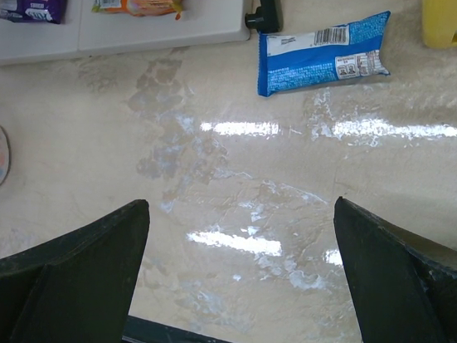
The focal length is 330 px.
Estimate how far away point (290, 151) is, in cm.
32.6
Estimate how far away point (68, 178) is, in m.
0.45
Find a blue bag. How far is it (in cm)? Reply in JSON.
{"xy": [342, 51], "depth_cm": 28.0}
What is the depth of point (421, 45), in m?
0.28
